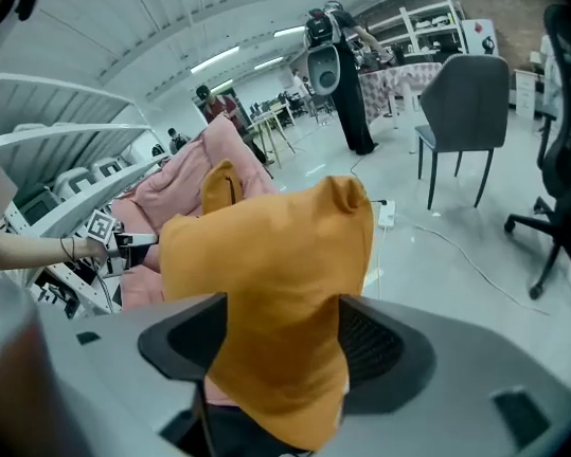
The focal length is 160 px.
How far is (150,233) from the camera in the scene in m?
0.526

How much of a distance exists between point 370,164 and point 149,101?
530.4cm

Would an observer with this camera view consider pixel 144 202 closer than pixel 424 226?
Yes

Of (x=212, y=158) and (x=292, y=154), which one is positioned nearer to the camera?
(x=212, y=158)

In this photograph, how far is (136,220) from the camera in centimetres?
49.6

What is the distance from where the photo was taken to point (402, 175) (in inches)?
44.04

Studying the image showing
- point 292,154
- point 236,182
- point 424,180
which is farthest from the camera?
point 292,154

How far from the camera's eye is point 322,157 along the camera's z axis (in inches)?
77.64

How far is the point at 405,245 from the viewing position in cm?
77.0

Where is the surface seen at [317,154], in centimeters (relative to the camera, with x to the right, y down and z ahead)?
(45.6, -103.8, 211.1)

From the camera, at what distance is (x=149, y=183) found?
0.501m

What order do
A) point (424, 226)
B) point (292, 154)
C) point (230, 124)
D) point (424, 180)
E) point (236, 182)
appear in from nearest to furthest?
point (236, 182) → point (230, 124) → point (424, 226) → point (424, 180) → point (292, 154)

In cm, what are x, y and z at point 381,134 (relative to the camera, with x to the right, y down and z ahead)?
(127.2, -120.6, 172.2)

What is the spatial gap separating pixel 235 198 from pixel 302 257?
0.337 metres

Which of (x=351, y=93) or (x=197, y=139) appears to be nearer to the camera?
(x=197, y=139)

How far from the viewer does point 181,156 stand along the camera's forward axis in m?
0.507

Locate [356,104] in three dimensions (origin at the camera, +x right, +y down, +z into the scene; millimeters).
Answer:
(676, -1152, 1186)

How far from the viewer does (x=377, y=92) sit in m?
1.109

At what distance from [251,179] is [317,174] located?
1.481 m

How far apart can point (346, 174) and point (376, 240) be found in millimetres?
870

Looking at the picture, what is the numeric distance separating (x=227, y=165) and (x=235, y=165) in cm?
8.1

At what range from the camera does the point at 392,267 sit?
737mm

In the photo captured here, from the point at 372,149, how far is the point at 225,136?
1642 mm
